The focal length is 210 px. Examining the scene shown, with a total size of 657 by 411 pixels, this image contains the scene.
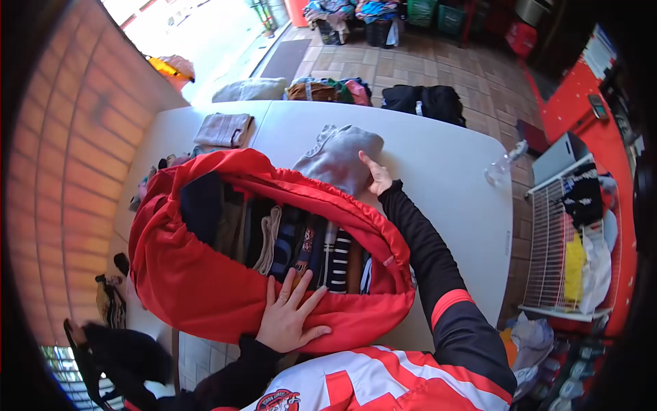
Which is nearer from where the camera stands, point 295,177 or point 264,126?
point 295,177

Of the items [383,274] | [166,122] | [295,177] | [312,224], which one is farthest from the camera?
[166,122]

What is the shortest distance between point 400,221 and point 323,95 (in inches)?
28.33

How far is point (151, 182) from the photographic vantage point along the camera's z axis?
285 mm

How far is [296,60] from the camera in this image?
1.825 metres

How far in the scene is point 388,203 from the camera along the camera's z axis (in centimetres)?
43.3

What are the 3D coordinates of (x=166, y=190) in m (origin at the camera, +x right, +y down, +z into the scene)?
(-0.287, -0.023, 0.288)

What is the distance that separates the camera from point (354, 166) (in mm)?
542

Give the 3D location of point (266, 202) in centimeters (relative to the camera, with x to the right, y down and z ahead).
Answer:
(-12.4, -0.2, 40.3)

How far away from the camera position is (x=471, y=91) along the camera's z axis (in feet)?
4.840

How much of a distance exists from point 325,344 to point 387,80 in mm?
1917

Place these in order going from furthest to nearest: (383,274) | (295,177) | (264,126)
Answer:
(264,126) > (295,177) > (383,274)

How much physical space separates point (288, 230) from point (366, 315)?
0.193m

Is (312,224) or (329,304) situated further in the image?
(312,224)

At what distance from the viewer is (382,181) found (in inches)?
18.12

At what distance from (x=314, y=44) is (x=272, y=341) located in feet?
8.484

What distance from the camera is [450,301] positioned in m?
0.240

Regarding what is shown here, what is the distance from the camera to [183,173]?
11.11 inches

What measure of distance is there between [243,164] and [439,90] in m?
0.961

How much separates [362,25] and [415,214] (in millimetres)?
2136

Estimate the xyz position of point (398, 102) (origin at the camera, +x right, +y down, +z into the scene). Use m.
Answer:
(0.328, -0.481, 0.880)

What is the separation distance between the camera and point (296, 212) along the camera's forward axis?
37.5cm
